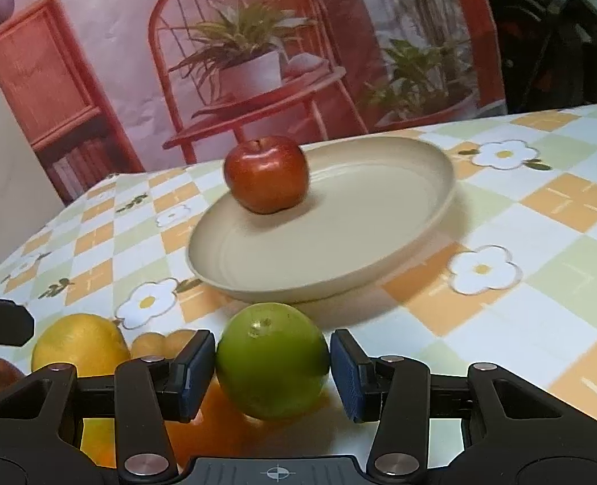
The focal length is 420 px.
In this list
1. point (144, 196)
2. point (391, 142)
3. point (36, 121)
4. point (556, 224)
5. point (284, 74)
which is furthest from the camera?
point (284, 74)

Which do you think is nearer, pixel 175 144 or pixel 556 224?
pixel 556 224

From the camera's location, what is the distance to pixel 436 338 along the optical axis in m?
0.188

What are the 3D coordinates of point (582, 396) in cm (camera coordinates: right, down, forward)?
(11.3, 6.0, 13.2)

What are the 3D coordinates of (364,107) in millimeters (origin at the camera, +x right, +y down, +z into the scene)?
(168, -335, 1019)

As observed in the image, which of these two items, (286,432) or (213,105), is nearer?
(286,432)

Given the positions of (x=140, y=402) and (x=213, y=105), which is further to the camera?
(x=213, y=105)

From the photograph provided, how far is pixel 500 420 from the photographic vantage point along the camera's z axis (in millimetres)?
66

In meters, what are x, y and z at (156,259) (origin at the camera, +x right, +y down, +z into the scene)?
(-0.124, 0.015, 0.358)

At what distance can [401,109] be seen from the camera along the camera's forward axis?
1051 millimetres

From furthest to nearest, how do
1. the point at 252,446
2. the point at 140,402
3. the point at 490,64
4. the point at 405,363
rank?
the point at 490,64, the point at 252,446, the point at 405,363, the point at 140,402

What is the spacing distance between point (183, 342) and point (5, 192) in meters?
1.213

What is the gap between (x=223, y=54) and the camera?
86.0 cm

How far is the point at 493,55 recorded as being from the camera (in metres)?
1.054

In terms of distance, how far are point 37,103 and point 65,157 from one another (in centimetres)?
14.3

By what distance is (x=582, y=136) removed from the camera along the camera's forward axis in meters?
0.290

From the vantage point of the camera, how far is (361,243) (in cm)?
26.9

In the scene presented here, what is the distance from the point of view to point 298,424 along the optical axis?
17.4 centimetres

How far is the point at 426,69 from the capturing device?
1.023 m

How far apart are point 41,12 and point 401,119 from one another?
0.909m

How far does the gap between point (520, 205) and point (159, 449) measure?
25.5 cm

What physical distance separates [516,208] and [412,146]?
0.102m

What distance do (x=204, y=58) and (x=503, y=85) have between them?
35.19 inches
